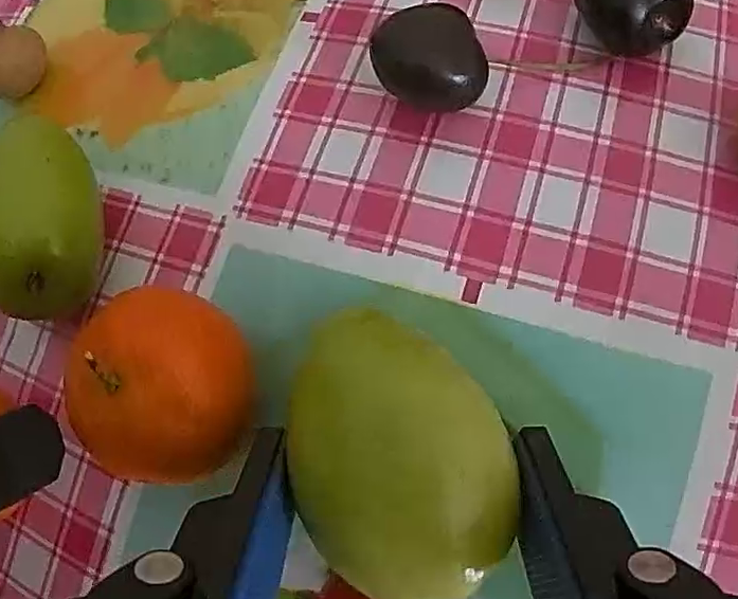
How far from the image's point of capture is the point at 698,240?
129mm

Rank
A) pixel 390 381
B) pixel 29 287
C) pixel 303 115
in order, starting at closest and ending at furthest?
pixel 390 381 < pixel 29 287 < pixel 303 115

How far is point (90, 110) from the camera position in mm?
175

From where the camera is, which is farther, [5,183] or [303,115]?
[303,115]

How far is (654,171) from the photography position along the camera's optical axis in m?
0.136

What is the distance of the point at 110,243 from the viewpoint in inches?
6.27

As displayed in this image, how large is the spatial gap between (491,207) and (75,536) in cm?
12.5

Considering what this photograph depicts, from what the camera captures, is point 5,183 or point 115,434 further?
point 5,183

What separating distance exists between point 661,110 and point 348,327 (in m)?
0.093

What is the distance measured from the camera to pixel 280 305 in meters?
0.145

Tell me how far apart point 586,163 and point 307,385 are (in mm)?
81

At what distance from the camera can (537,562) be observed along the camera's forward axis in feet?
0.303

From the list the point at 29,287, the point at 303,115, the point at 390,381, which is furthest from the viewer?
the point at 303,115

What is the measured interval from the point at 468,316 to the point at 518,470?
0.136 feet

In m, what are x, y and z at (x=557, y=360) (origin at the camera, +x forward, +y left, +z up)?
(0.130, -0.039, -0.013)

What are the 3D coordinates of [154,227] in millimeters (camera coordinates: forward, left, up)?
(158, 55, 18)

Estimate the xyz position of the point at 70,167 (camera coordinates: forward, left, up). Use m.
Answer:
(0.140, 0.071, 0.031)

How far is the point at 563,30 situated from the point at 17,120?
0.143 metres

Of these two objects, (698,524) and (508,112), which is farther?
(508,112)

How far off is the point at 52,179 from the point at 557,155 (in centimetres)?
11.6

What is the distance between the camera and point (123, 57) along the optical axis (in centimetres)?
17.8

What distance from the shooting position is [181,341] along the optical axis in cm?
11.5

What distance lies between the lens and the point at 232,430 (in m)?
0.120
